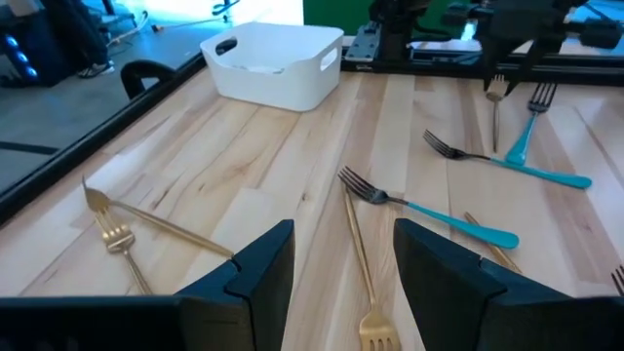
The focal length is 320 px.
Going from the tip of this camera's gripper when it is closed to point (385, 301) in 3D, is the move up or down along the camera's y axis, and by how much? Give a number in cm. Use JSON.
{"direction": "down", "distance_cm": 7.8}

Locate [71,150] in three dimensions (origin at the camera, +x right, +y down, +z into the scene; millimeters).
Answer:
(-314, -36, 403)

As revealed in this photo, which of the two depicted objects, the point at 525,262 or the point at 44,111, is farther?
the point at 44,111

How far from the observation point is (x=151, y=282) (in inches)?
10.67

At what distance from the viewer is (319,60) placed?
0.433 meters

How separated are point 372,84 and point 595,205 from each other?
33.7 cm

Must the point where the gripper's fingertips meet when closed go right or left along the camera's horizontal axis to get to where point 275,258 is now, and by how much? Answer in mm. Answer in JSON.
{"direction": "left", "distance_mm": 20}

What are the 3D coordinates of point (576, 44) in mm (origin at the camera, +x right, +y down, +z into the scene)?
(456, -234, 545)

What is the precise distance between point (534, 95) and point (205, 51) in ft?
1.654

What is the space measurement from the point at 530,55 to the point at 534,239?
0.221 metres

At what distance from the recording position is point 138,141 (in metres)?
0.436

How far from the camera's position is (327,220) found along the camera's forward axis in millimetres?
312

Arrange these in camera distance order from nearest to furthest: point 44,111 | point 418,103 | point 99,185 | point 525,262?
point 525,262, point 99,185, point 418,103, point 44,111

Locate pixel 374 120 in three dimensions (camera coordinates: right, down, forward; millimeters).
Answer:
(84, -82, 443)

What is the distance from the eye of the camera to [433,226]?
299 mm

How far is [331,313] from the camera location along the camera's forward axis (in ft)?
0.795

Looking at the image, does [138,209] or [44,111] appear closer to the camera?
[138,209]

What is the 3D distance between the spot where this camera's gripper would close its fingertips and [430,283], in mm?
36

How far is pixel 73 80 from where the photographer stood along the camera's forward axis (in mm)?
2771

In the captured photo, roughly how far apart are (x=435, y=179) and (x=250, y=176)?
0.685 feet

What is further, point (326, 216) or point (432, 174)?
point (432, 174)

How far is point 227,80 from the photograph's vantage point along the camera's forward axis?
1.604ft

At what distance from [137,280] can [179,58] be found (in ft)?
10.242

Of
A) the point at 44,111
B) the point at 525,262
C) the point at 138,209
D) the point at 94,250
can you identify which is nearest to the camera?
the point at 525,262

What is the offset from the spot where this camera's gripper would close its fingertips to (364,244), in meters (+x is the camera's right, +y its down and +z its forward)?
(0.035, 0.041, 0.180)

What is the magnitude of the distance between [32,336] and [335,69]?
1.632ft

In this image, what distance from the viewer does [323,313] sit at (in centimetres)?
24.3
